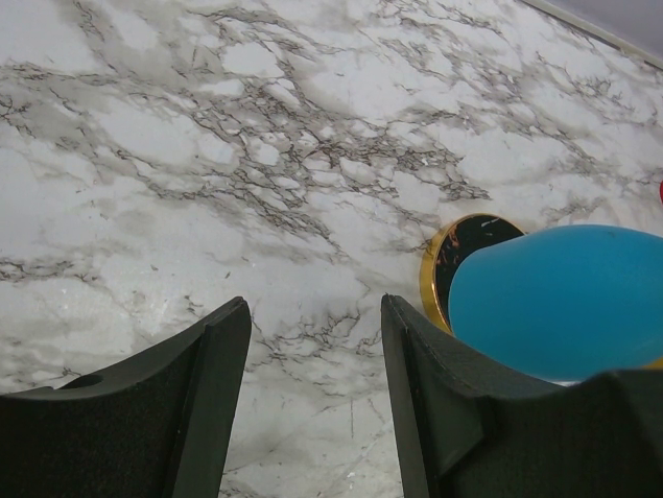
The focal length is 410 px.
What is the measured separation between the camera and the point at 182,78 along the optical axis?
0.360 meters

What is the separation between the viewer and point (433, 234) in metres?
0.417

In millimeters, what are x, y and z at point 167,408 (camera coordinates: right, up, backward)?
(-30, -29, -74)

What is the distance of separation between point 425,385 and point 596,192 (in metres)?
0.566

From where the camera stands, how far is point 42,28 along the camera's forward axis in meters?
0.328

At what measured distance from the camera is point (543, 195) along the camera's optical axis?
49.3 cm

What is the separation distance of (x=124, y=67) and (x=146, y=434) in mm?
363

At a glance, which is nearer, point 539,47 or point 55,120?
point 55,120

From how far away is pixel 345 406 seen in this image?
338 mm

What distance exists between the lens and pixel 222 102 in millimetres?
369

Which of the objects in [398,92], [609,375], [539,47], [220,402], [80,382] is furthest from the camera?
[539,47]

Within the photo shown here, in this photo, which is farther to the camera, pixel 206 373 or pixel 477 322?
pixel 477 322

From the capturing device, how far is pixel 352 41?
444 mm

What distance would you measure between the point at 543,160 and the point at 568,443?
0.546 meters

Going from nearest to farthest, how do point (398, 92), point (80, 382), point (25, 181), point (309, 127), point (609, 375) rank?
point (609, 375)
point (80, 382)
point (25, 181)
point (309, 127)
point (398, 92)

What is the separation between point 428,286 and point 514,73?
33.6cm

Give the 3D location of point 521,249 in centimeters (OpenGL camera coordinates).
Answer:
(10.1, 0.0, -21.6)

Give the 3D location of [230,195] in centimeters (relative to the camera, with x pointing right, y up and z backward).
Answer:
(-8.6, 4.5, -34.9)

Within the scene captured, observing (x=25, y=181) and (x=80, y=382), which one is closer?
(x=80, y=382)

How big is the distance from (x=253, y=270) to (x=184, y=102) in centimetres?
15.9

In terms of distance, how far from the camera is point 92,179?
313mm

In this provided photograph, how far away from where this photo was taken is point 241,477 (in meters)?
0.297

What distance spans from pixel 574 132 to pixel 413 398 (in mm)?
585
